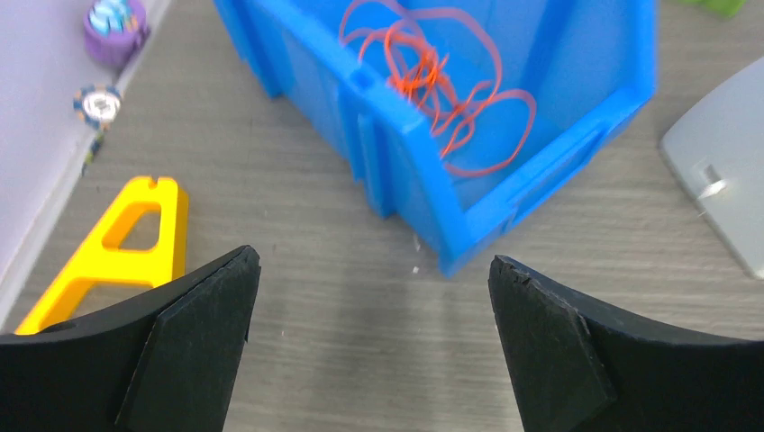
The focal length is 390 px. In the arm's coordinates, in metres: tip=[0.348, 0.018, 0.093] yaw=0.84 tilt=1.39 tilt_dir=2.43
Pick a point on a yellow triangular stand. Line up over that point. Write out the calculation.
Yellow triangular stand: pixel (102, 263)
Going straight down, the gripper lands at: (386, 320)
Gap right in the image: about -0.168 m
Gap up in the image: about 0.031 m
Image right, in the arm's axes = (cos(yaw), sin(yaw)) = (cos(0.84), sin(0.84)) = (0.667, 0.745)
Image up, in the arm's axes = (-sin(yaw), cos(yaw)) = (-0.745, 0.667)
Move = gap right * image right + gap up * image up = -0.168 * (0.667, 0.745) + 0.031 * (-0.745, 0.667) = (-0.135, -0.104) m
Target = tip + move = (0.348, 0.018) + (-0.135, -0.104) = (0.213, -0.086) m
Length of the move = sqrt((-0.135)^2 + (-0.104)^2) = 0.170 m
Lined up already (within 0.02 m)? 0.170 >= 0.02, so no
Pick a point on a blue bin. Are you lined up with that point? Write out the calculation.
Blue bin: pixel (577, 44)
Going straight down, the gripper lands at: (386, 320)
Gap right in the image: about 0.113 m
Gap up in the image: about 0.135 m
Image right, in the arm's axes = (cos(yaw), sin(yaw)) = (cos(0.84), sin(0.84)) = (0.667, 0.745)
Image up, in the arm's axes = (-sin(yaw), cos(yaw)) = (-0.745, 0.667)
Move = gap right * image right + gap up * image up = 0.113 * (0.667, 0.745) + 0.135 * (-0.745, 0.667) = (-0.025, 0.174) m
Target = tip + move = (0.348, 0.018) + (-0.025, 0.174) = (0.323, 0.192) m
Length of the move = sqrt((-0.025)^2 + 0.174^2) = 0.176 m
Lined up (within 0.02 m)? 0.176 >= 0.02, so no
